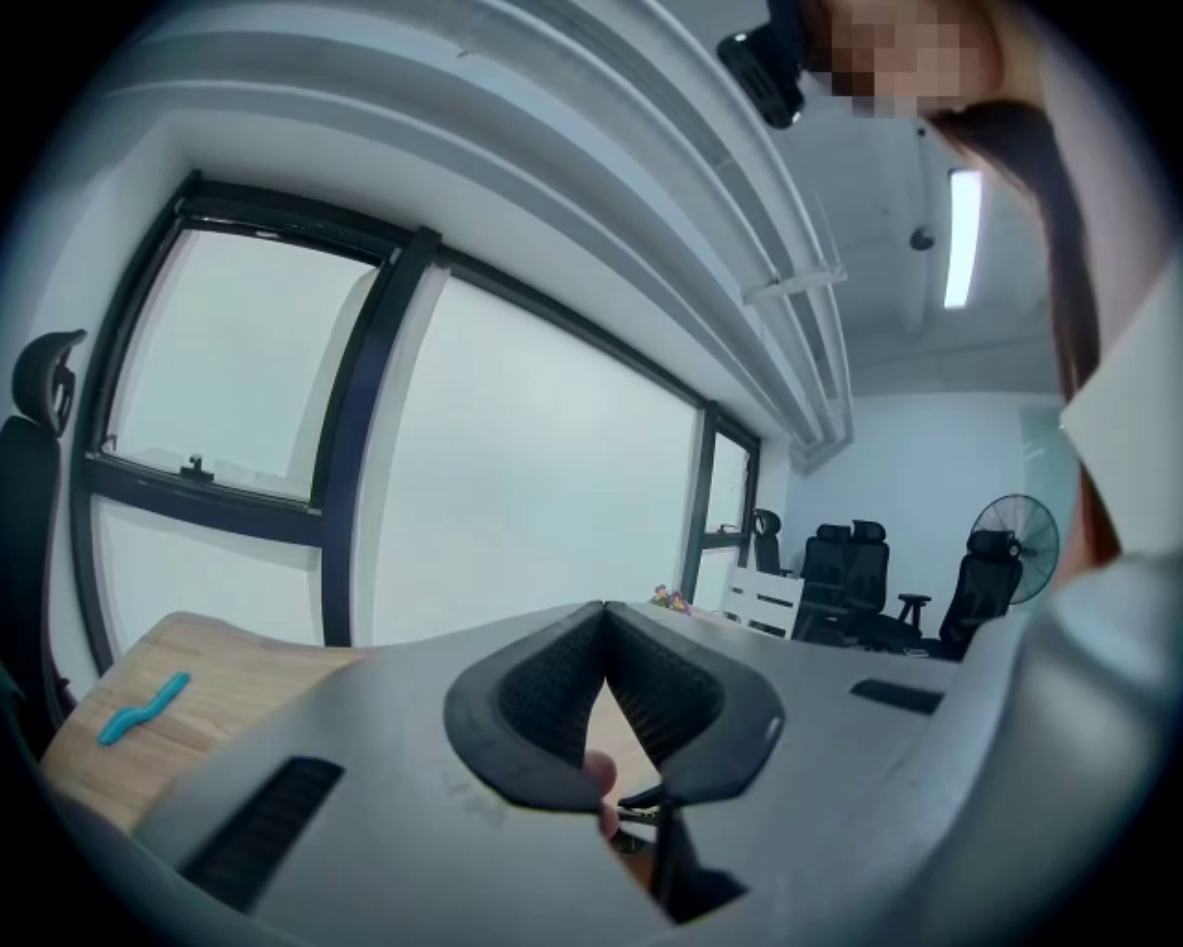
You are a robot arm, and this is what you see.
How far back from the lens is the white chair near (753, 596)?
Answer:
Roughly 1123mm
